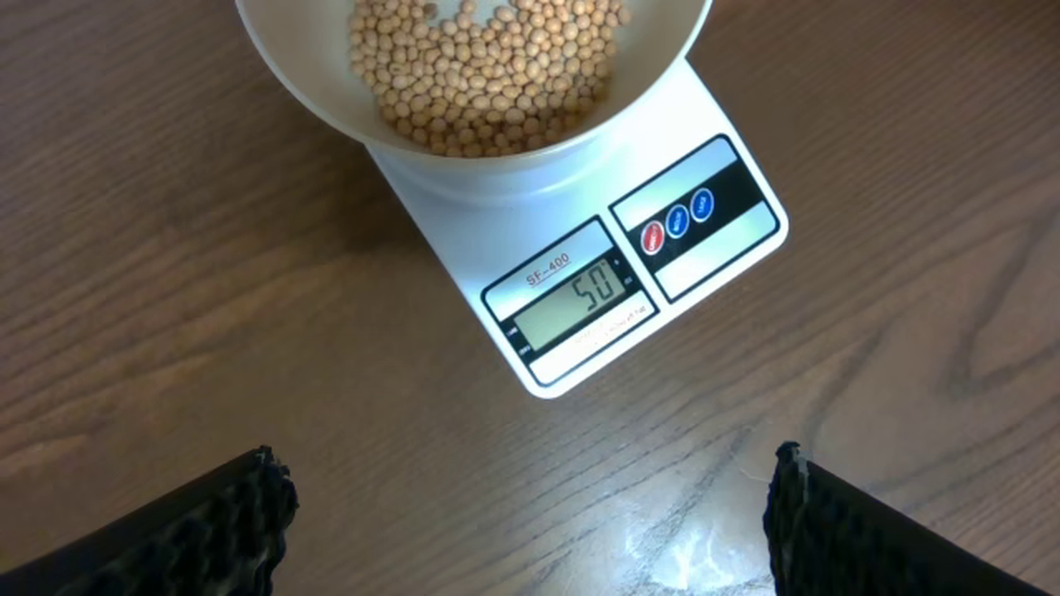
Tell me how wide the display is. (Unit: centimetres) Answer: 1.9 cm
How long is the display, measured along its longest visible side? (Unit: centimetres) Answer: 5.1 cm
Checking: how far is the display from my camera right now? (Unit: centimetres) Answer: 25.3 cm
